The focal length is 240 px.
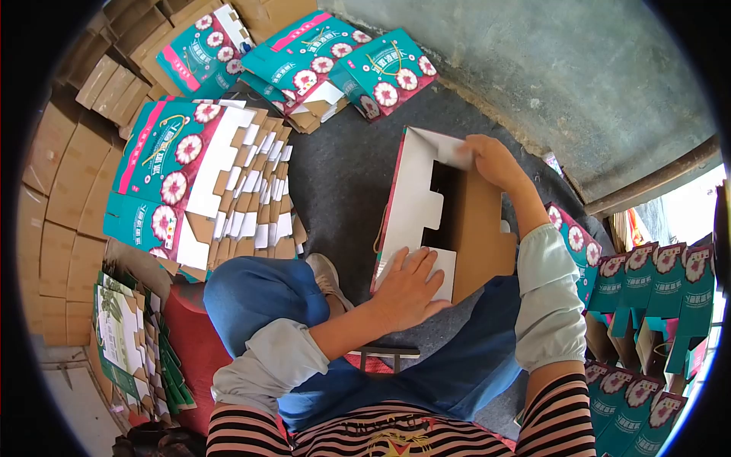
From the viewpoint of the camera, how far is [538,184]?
0.764 metres

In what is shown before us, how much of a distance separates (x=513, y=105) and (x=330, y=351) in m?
1.025

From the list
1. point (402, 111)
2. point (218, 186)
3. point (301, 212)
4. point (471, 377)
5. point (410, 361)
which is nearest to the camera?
point (471, 377)

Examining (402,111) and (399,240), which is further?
(402,111)

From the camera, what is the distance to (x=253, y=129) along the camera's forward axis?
0.538m

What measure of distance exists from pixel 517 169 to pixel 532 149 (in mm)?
739

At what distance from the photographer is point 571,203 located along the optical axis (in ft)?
2.296

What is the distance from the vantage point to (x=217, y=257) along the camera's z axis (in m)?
0.503

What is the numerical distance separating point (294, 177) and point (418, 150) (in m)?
0.506

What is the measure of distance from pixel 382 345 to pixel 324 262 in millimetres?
305

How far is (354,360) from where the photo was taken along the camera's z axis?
25.61 inches

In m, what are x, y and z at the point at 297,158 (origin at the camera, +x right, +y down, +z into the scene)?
(-0.275, -0.289, 0.777)

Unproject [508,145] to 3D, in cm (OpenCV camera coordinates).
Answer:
(55.7, -38.7, 80.4)

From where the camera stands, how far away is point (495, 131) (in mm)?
802

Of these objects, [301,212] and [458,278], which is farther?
[301,212]

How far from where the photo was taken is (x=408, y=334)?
681 millimetres

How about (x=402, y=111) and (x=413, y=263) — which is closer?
(x=413, y=263)

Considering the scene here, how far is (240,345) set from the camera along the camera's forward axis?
0.264 metres

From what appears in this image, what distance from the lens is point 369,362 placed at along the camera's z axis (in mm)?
650

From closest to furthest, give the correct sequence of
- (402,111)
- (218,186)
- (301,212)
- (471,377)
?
1. (471,377)
2. (218,186)
3. (301,212)
4. (402,111)

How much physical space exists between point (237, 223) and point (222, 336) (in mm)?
366

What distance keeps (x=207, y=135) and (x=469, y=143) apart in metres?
0.636

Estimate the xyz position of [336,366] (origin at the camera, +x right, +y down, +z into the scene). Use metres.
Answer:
(-0.068, 0.227, 0.370)
